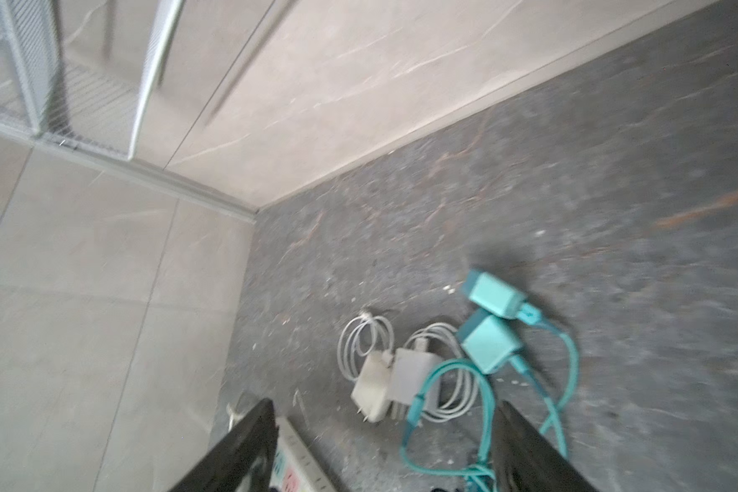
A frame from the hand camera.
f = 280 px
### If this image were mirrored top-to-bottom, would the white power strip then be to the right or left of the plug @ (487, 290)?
left

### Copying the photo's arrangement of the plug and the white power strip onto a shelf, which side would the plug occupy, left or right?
right

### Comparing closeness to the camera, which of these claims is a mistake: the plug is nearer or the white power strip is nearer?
the white power strip is nearer

